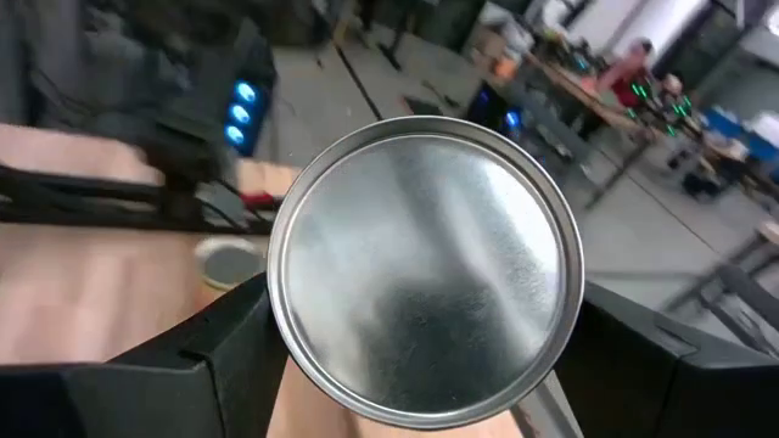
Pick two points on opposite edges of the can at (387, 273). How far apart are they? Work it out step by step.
True span ≈ 7.1 cm
Opposite edges: (268, 273), (582, 273)
Span in pixels = 582 - 268 = 314 px
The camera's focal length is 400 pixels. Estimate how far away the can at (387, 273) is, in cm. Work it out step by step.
Distance from the camera = focal length · true span / span in pixels = 400 · 7.1 / 314 = 9.0 cm
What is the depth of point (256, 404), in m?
0.08
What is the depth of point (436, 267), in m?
0.09
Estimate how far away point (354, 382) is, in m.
0.09
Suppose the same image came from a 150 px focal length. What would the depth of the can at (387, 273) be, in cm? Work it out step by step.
Distance from the camera = focal length · true span / span in pixels = 150 · 7.1 / 314 = 3.4 cm
